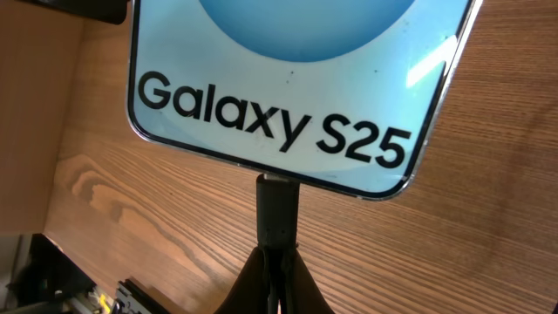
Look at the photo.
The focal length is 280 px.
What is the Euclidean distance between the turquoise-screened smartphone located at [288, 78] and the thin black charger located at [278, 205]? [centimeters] 4.1 cm
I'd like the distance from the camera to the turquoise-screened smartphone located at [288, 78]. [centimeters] 6.1 cm
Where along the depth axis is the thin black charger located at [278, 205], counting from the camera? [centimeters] 8.6 cm
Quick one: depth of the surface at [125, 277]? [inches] 20.6 in
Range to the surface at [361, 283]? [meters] 0.300 m
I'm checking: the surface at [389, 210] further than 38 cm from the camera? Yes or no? no
